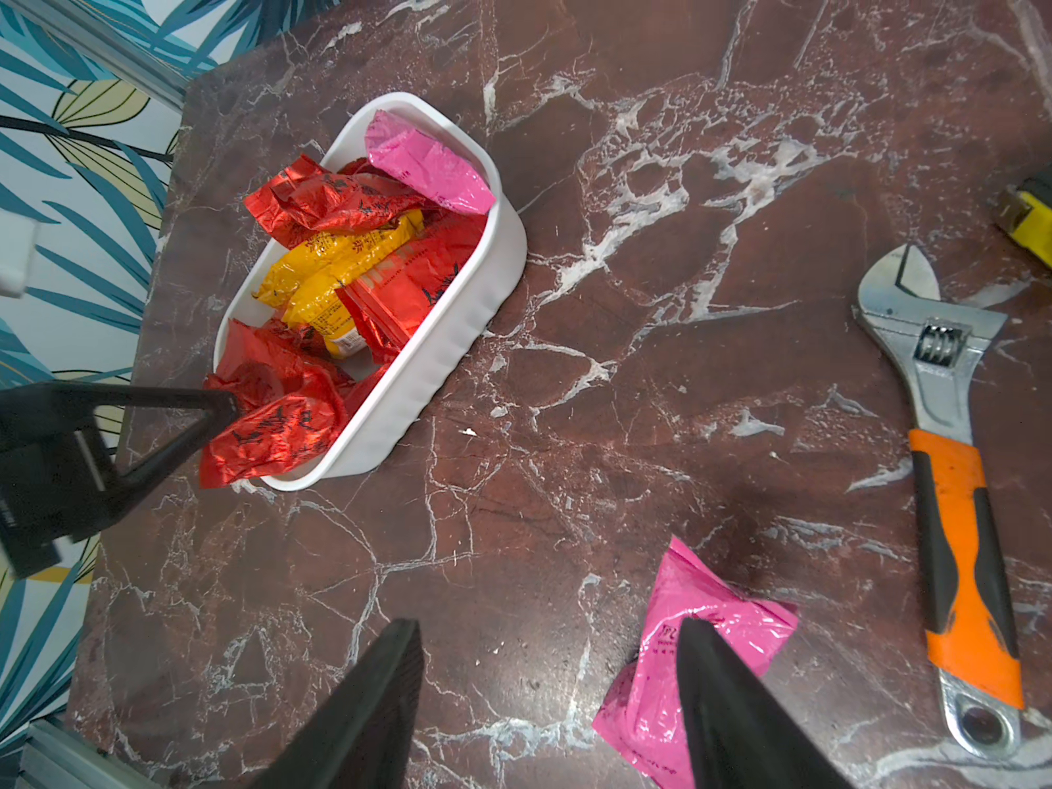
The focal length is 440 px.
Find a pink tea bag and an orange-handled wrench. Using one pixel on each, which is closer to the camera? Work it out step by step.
Pink tea bag: at (405, 152), depth ≈ 22.5 cm
Orange-handled wrench: at (935, 338), depth ≈ 20.3 cm
Compare the depths: 20.3 < 22.5
Closer to the camera: orange-handled wrench
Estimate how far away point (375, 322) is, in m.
0.277
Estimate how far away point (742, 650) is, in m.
0.182
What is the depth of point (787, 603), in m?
0.219
